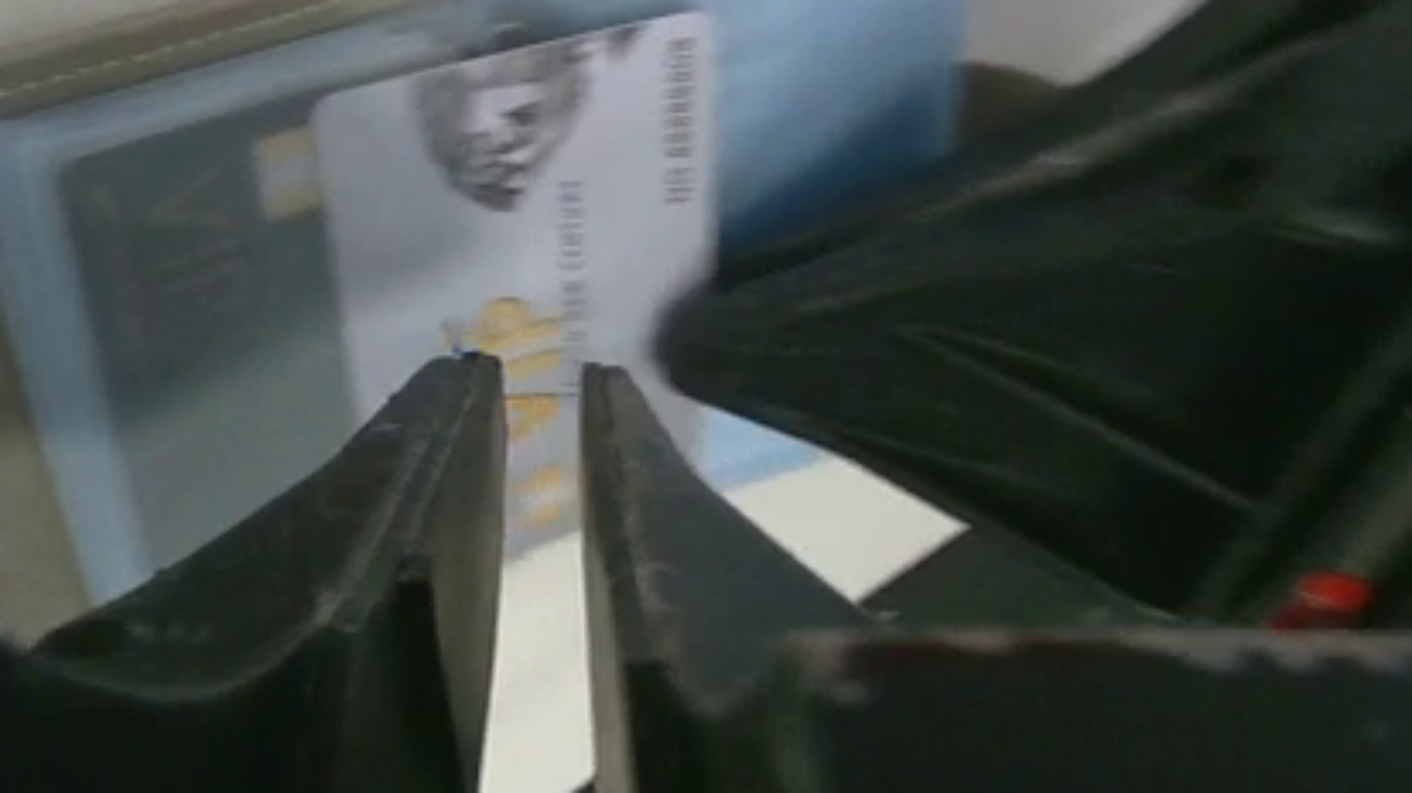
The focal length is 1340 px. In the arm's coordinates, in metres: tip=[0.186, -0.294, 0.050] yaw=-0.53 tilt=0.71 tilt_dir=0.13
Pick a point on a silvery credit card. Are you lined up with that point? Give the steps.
Silvery credit card: pixel (517, 199)
Going straight down, the gripper lands at: (416, 273)
Error right in the picture ≈ 0.014 m
Error up in the picture ≈ 0.008 m
Picture right, in the arm's axes = (cos(yaw), sin(yaw)) = (cos(-0.53), sin(-0.53)) = (0.863, -0.506)
Picture up, in the arm's axes = (-sin(yaw), cos(yaw)) = (0.506, 0.863)
Move = error right × picture right + error up × picture up = 0.014 × (0.863, -0.506) + 0.008 × (0.506, 0.863) = (0.016, 0.000) m
Target = tip + move = (0.186, -0.294) + (0.016, 0.000) = (0.202, -0.294) m
Length of the move = √(0.016² + 0.000²) = 0.016 m
Lined up (within 0.02 m)? 0.016 < 0.02, so yes
